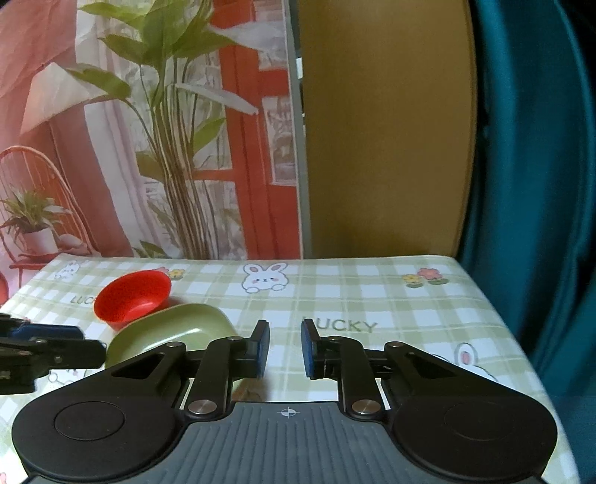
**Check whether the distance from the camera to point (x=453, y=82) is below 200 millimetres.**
No

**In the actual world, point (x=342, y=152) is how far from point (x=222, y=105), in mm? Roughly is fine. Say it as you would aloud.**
Two hundred six millimetres

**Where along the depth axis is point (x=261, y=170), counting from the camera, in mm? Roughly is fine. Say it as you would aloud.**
Four hundred thirty-eight millimetres

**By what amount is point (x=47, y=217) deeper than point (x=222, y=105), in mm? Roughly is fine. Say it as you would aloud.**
One hundred twenty-eight millimetres

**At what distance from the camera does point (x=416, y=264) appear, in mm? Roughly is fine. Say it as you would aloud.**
Four hundred forty millimetres

